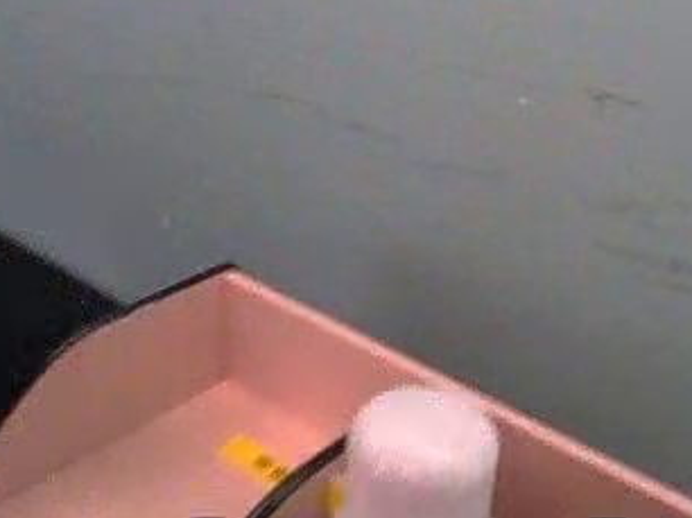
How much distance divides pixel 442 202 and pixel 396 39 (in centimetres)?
7.6

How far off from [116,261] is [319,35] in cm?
26.7

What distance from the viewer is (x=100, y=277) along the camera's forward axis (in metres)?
0.641

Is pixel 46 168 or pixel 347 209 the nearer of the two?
pixel 347 209

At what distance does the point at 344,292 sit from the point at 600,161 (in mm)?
171

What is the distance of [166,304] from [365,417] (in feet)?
0.554

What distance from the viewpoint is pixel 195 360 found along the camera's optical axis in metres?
0.385

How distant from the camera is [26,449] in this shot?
331 mm

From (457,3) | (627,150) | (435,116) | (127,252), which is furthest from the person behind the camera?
(127,252)

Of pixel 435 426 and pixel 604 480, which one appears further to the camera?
pixel 604 480

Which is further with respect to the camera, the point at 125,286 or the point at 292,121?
the point at 125,286

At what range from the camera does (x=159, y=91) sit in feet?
1.706

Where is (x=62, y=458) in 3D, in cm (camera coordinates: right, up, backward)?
(-10.9, -7.7, -34.5)

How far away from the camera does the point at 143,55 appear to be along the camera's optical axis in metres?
0.517

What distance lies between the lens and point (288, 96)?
452mm

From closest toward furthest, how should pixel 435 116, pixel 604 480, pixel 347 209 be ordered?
pixel 604 480 → pixel 435 116 → pixel 347 209

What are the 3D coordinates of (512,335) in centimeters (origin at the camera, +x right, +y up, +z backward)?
(7.7, -3.6, -41.1)

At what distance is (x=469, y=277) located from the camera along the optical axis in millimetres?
416

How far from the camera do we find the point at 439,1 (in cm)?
37.3

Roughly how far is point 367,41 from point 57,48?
25.9 cm

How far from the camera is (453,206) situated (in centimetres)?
40.7

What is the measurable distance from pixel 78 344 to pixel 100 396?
0.094 ft

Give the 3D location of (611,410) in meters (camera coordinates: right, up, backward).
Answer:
(0.117, -0.067, -0.389)
